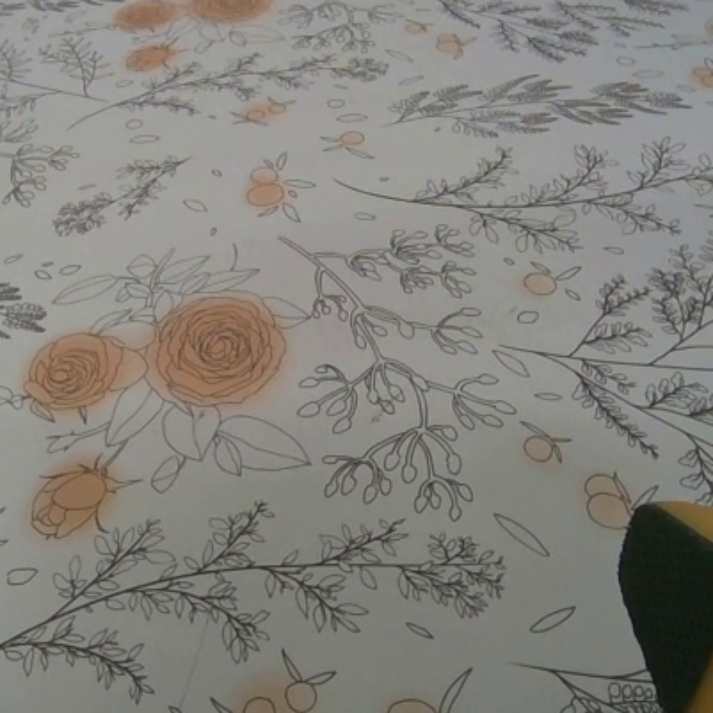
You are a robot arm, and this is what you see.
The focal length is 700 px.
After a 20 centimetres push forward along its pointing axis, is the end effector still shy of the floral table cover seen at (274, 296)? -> no
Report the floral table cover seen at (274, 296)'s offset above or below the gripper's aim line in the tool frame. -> 2.5 centimetres down
